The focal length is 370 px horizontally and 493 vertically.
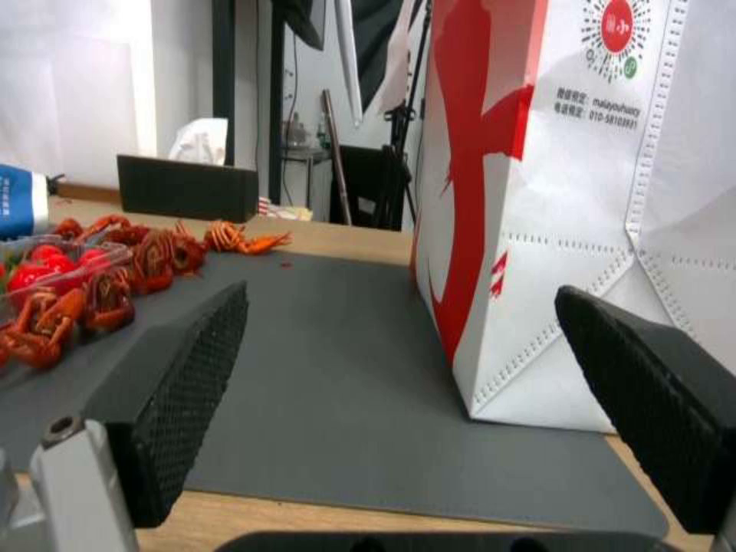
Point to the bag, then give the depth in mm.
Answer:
(552, 192), 209 mm

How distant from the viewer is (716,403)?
7.3cm

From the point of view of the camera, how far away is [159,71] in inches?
30.40

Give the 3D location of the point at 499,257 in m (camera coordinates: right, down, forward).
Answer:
(0.076, -0.008, 0.216)

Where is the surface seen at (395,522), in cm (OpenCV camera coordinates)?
(1.2, 8.6, 17.0)

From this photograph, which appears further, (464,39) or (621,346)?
(464,39)

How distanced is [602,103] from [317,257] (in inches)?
15.96

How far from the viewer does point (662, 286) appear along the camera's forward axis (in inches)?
8.75

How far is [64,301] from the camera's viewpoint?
266 mm

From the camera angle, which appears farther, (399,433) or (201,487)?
(399,433)

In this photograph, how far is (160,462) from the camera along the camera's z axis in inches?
2.98

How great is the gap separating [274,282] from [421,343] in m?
0.192

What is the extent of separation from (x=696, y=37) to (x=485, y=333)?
0.531ft

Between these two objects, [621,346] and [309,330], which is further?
[309,330]

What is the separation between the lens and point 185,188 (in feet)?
2.240

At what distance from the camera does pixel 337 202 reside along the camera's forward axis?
2.720 meters

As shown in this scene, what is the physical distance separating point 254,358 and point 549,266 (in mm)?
212

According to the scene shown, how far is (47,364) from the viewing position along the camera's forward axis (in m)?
0.254
